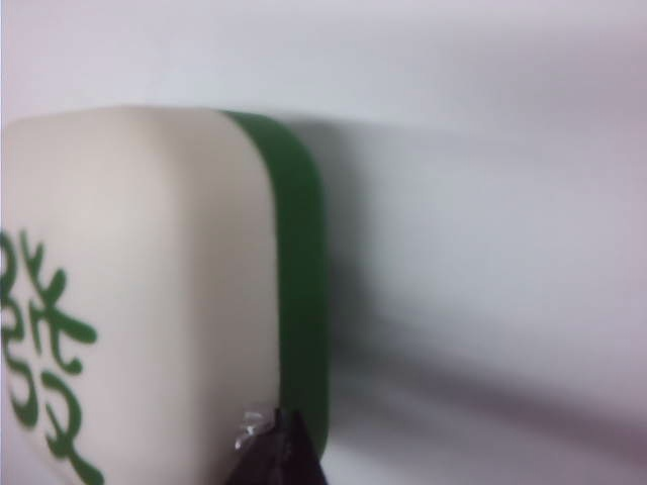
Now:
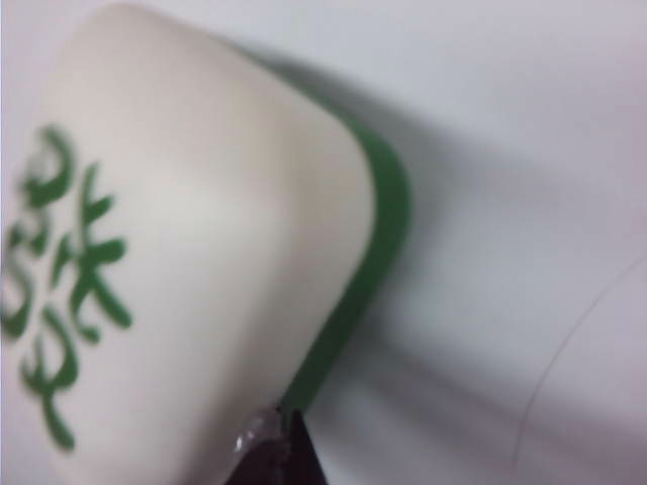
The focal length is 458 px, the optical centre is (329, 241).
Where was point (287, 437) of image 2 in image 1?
on the gripper
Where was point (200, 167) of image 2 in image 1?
out of view
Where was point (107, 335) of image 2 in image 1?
moved
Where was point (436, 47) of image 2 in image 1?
out of view
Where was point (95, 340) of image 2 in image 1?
moved
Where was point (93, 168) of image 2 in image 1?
moved
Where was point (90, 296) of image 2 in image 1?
moved
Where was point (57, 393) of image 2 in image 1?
moved
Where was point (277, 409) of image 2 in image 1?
on the gripper
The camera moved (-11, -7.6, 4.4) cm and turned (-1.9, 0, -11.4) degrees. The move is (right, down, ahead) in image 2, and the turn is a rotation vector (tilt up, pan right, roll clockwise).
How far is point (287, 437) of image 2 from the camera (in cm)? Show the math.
Same point in image 1: it moves with the camera, so can't triangulate
Estimated depth: about 9.0 cm
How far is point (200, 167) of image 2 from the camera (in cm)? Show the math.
Same point in image 1: out of view, so can't triangulate
Estimated depth: about 8.2 cm
